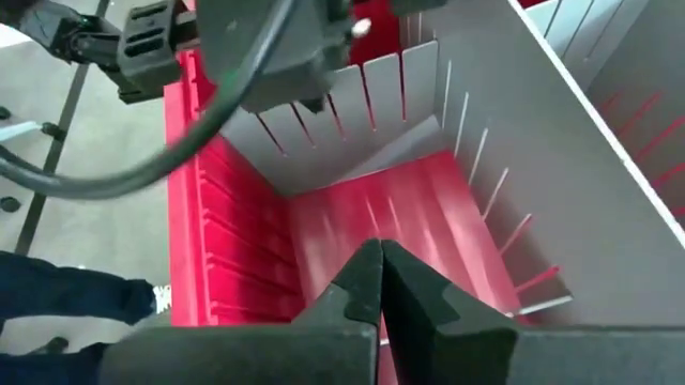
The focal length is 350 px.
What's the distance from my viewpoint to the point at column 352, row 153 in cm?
approximately 39.4 cm

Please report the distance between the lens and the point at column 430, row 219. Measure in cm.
approximately 40.2 cm

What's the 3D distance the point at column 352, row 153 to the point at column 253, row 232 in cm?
approximately 14.8 cm

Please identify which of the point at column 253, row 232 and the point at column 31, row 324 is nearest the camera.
the point at column 253, row 232

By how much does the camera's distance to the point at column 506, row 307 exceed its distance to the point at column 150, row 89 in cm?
approximately 15.7 cm

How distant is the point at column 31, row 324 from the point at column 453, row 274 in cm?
approximately 155.9 cm

